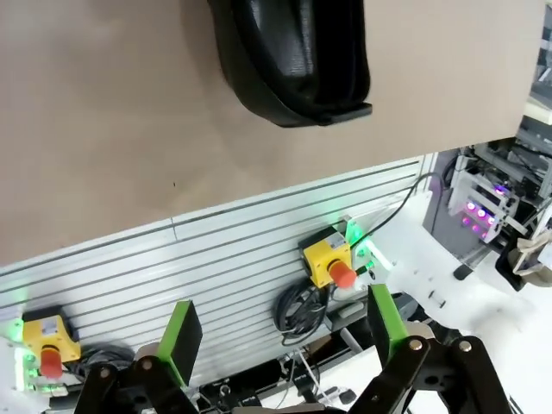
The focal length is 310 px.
1. How far from the camera would you say the spot at x=26, y=272 is?
13.1 inches
2. How much is the distance from the spot at x=433, y=206 to the spot at x=423, y=251?
76.0 inches
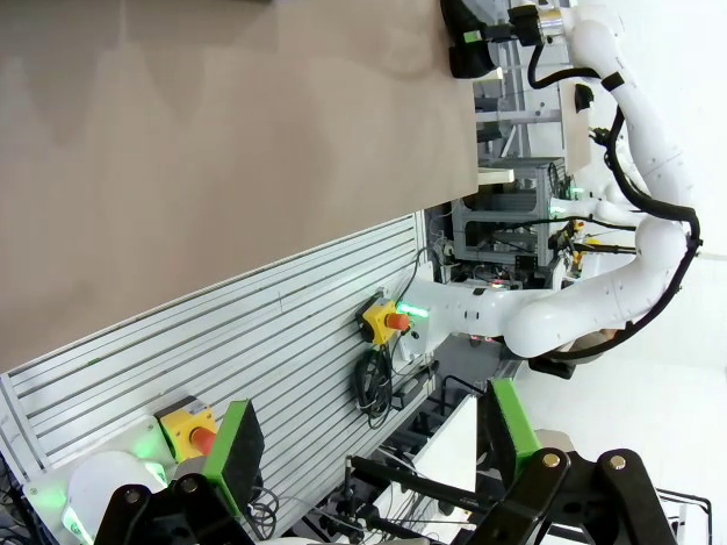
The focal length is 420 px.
3. How far from the camera would you say the spot at x=186, y=450 is?
21.4 inches
4. How much is the distance from the spot at x=330, y=367 to the spot at x=494, y=253?
84.9 inches
